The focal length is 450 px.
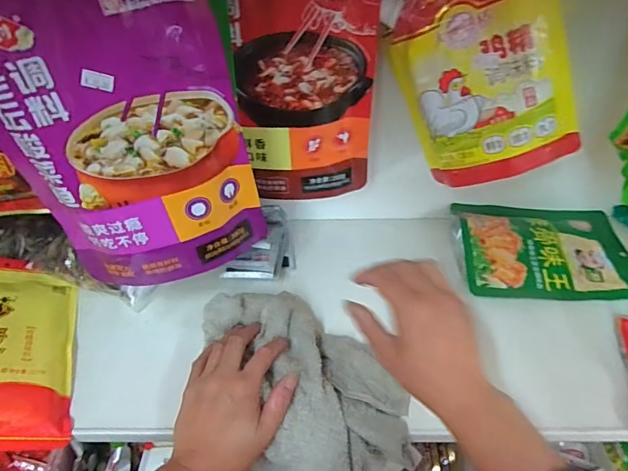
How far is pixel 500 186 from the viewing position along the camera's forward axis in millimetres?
592

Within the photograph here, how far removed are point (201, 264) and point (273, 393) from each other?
6.04 inches

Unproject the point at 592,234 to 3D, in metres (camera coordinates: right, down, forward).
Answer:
(0.364, -0.001, 0.606)

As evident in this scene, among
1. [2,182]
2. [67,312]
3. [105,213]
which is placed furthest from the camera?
[67,312]

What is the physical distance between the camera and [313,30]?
40.8cm

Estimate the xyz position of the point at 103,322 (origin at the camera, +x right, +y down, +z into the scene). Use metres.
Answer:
(-0.241, 0.099, 0.510)

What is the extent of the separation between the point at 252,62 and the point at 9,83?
0.662 feet

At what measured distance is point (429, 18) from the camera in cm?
40.0

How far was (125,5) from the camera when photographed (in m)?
0.314

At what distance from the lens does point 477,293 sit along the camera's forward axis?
0.527m

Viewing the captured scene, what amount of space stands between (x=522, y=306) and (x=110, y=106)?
46.8 cm

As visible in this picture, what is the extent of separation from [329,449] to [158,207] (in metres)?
0.263

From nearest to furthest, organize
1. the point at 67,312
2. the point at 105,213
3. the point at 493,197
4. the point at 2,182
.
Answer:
the point at 105,213
the point at 2,182
the point at 67,312
the point at 493,197

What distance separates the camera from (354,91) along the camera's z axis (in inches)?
17.83

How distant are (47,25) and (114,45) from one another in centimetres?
4.4

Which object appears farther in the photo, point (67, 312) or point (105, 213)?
point (67, 312)

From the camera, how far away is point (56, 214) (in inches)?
16.67

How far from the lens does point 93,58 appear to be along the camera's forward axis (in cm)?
33.3

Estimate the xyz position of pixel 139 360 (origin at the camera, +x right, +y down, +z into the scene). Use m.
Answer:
(-0.194, 0.138, 0.497)

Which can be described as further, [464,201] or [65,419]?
[464,201]

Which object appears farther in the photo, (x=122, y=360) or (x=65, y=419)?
(x=122, y=360)

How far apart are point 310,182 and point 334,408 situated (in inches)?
9.62

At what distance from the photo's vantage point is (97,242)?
432 mm
